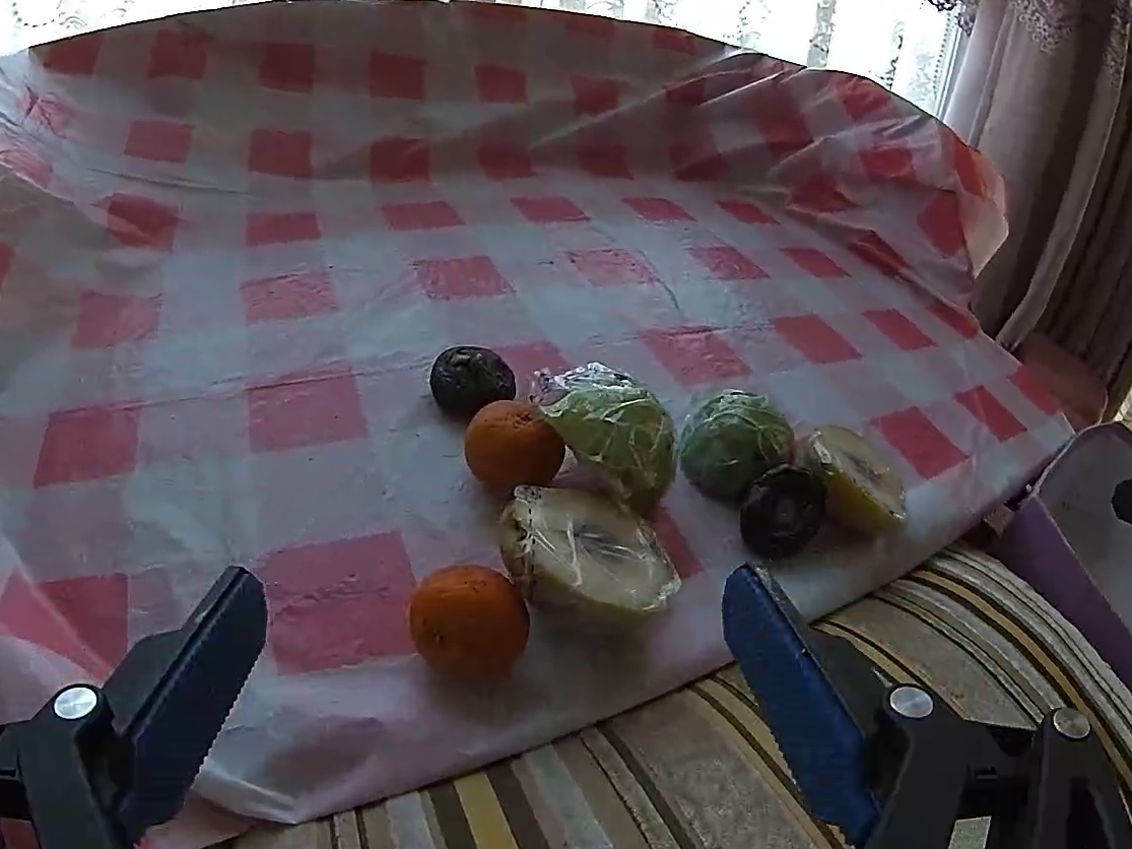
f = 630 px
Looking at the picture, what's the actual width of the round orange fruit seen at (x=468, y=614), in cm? 3.7 cm
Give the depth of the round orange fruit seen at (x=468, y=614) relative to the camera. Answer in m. 0.183 m
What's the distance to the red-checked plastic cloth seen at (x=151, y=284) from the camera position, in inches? 14.6 in
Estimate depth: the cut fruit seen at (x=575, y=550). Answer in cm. 20.0 cm
